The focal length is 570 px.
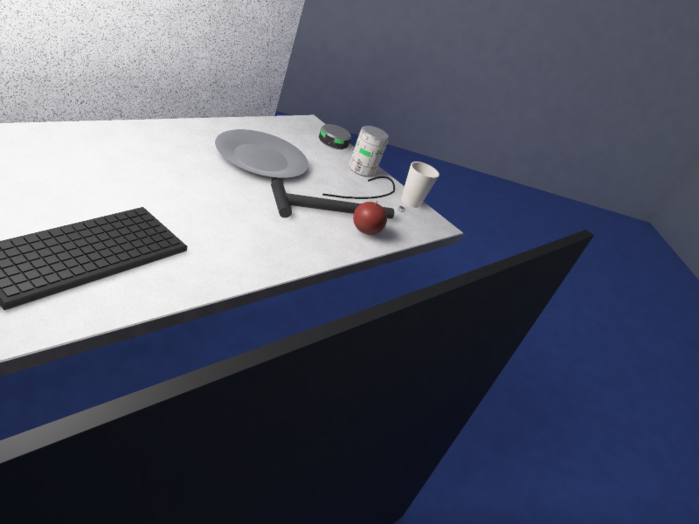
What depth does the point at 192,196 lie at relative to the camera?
44.92 inches

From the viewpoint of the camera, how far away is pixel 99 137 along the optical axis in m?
1.204

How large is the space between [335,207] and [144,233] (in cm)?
43.2

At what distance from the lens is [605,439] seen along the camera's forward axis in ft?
7.716

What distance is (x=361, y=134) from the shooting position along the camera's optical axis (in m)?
1.416

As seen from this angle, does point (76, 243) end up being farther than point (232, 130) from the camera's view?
No

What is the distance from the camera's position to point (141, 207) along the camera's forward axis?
3.389 feet

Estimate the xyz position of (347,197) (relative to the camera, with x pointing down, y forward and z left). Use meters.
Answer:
(-0.150, 1.335, 0.005)

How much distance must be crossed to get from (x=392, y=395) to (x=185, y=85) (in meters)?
1.055

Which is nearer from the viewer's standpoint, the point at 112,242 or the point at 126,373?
the point at 112,242

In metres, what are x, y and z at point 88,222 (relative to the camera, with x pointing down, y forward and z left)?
(-0.066, 0.949, 0.432)

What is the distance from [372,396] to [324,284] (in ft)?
5.554

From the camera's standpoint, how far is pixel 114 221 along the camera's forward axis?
0.974 m

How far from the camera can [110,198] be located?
1.048 m

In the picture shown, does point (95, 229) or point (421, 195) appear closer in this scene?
point (95, 229)

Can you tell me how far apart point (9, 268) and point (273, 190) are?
0.551 m

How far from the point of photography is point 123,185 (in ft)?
3.590
